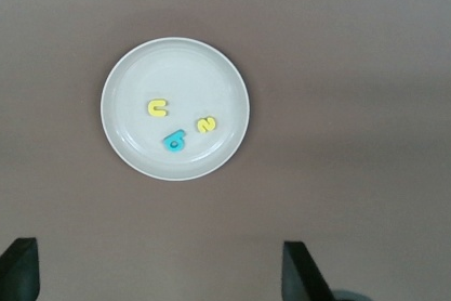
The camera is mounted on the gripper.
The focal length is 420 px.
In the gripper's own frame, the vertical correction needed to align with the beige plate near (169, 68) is 5.2 centimetres up.
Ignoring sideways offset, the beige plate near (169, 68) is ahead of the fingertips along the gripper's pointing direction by 41.1 centimetres.
